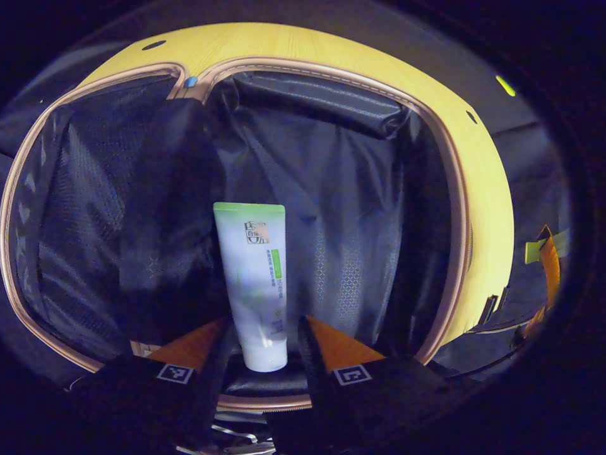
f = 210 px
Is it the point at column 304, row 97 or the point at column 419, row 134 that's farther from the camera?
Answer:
The point at column 419, row 134
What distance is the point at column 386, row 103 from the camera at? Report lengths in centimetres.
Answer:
16.0cm
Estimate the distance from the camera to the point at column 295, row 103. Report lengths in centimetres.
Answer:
15.8cm
